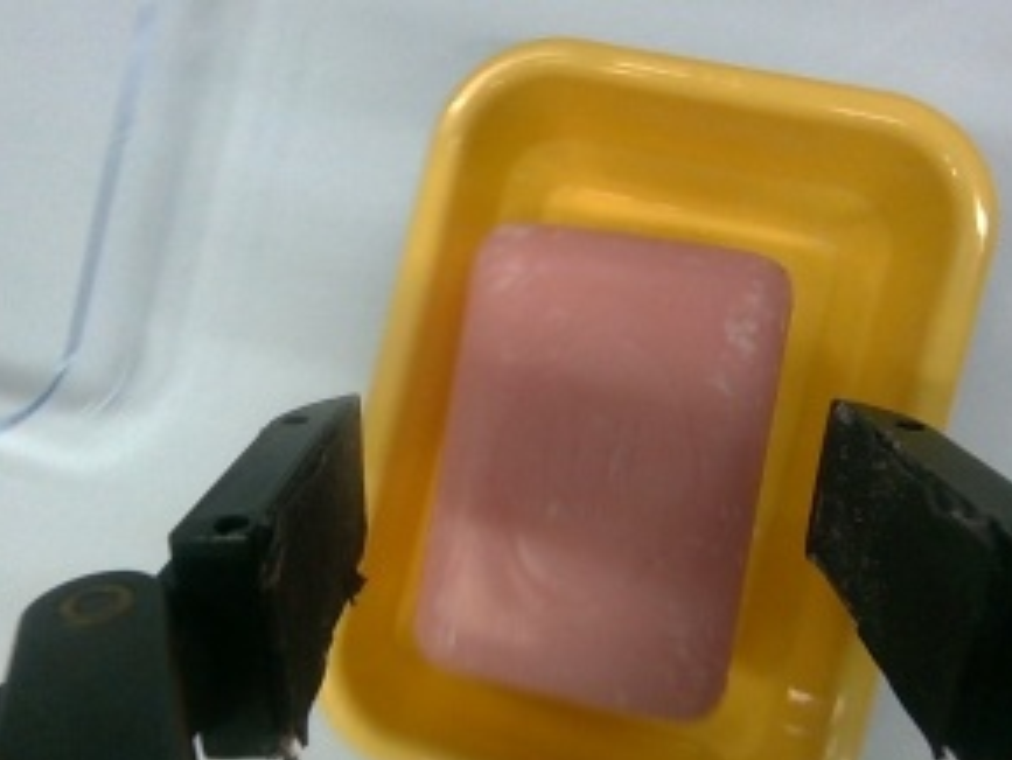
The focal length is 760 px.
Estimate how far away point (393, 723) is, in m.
0.137
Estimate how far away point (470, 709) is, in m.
0.141
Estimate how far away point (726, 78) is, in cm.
12.3
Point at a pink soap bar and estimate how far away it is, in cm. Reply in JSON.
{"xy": [625, 327], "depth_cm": 12.0}
